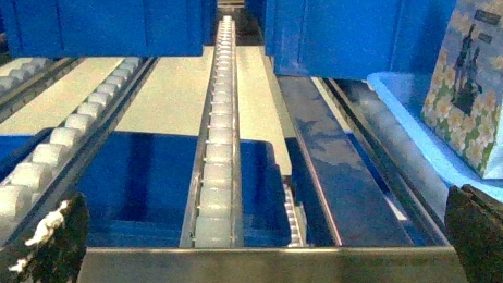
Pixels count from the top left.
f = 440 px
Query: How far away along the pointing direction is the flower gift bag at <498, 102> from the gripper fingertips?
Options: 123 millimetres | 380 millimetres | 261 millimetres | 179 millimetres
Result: 179 millimetres
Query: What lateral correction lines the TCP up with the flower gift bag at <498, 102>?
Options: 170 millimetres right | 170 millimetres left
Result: 170 millimetres right
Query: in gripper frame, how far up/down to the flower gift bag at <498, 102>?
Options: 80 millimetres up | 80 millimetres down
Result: 80 millimetres down
